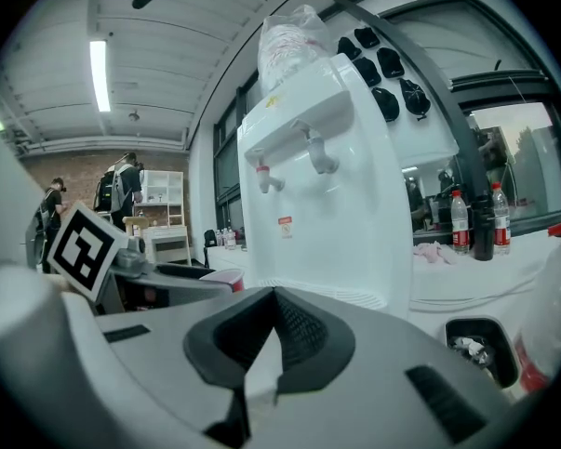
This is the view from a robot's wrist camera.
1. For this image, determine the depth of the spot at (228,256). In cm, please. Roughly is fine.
Approx. 127 cm
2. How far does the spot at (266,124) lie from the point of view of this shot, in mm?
Approx. 242 mm
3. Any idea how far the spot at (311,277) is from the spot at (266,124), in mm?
Approx. 308 mm
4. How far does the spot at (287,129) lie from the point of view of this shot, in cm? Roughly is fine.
Approx. 23 cm
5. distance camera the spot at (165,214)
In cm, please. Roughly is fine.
Approx. 233 cm
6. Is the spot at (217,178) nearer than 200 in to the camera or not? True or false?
True
